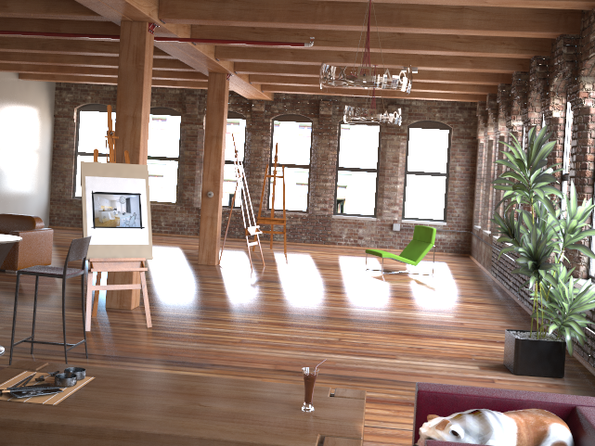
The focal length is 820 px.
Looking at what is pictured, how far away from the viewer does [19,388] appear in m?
3.59

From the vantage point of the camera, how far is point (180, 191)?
716 inches

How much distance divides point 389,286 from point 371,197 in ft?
19.7

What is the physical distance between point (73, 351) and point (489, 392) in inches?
156

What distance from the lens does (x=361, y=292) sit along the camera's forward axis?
11.2 metres

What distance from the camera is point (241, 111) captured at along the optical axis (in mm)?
17841

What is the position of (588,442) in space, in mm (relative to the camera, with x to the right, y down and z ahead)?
(1197, 905, 3441)

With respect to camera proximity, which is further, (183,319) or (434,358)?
(183,319)

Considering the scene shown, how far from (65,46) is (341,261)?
6140 millimetres

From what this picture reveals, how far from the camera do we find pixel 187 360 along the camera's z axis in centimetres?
674

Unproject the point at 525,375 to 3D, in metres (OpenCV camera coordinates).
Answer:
(1.89, 1.26, 6.89)

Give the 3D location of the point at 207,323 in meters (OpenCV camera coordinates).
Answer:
(-0.91, 1.01, 8.37)

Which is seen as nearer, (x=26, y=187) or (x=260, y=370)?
(x=260, y=370)

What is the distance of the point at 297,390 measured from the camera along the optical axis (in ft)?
12.9

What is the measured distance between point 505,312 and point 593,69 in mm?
3467

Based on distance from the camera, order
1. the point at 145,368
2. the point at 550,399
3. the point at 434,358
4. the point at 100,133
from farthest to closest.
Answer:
1. the point at 100,133
2. the point at 434,358
3. the point at 145,368
4. the point at 550,399

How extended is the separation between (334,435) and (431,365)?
3.92m

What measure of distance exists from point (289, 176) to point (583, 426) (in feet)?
48.0

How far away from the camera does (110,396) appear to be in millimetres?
3643

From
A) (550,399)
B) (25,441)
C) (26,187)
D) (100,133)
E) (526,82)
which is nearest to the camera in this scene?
(25,441)

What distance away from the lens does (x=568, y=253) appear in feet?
27.5

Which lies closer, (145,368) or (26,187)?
(145,368)

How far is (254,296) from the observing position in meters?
10.3
